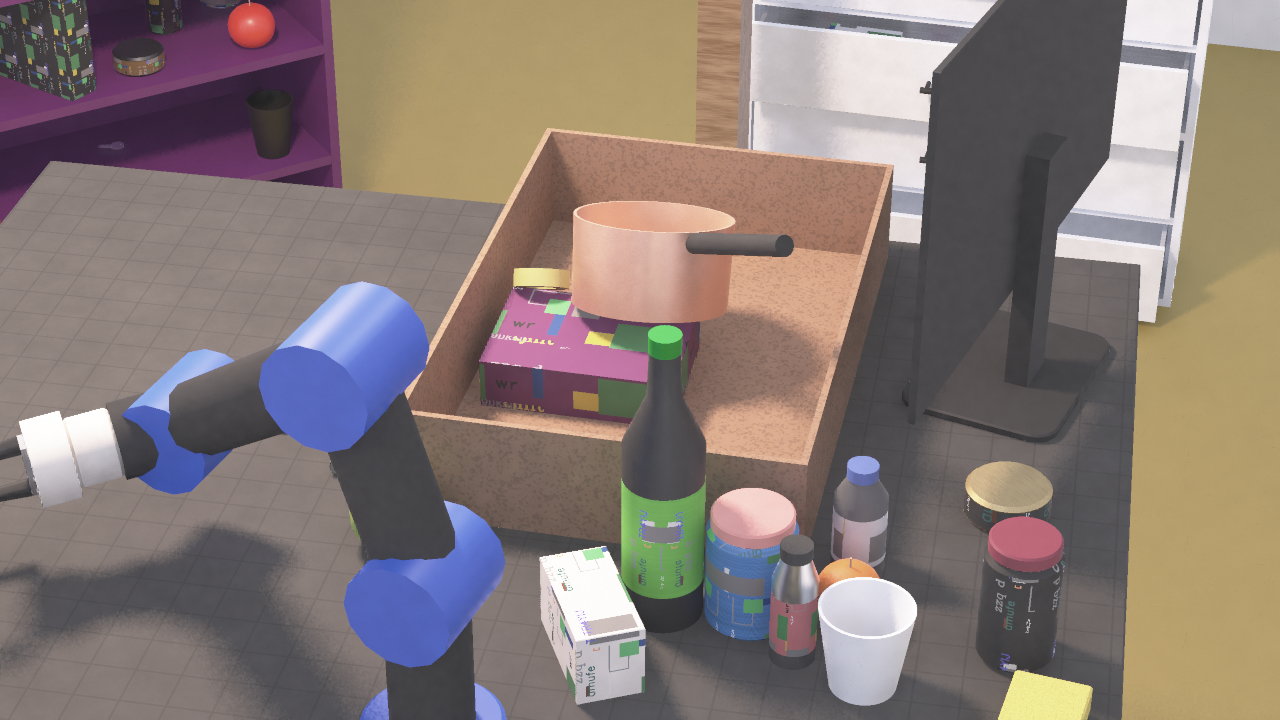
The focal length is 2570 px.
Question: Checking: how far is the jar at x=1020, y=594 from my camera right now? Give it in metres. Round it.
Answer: 2.3 meters

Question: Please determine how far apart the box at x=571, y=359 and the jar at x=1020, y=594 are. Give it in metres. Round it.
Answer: 0.6 meters

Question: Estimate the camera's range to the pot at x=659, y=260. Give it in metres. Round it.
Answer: 2.6 meters

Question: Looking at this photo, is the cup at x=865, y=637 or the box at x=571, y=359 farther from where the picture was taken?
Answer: the box

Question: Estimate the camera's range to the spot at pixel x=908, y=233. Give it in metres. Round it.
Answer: 4.5 meters

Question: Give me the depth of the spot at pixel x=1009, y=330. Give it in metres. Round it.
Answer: 2.7 meters

